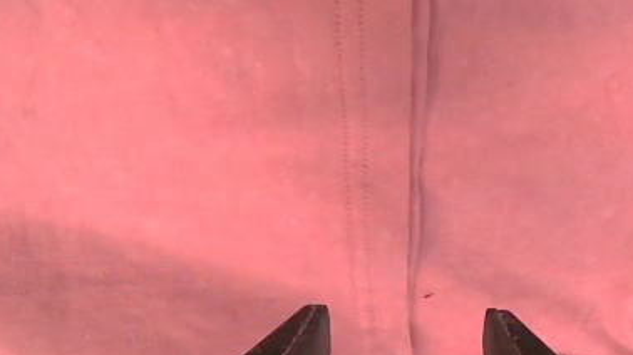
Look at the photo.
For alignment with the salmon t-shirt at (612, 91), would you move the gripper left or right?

Right for the salmon t-shirt at (612, 91).

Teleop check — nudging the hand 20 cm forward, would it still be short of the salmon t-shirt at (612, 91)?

no

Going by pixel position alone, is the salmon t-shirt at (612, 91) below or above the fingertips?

The salmon t-shirt at (612, 91) appears above the fingertips in the picture.

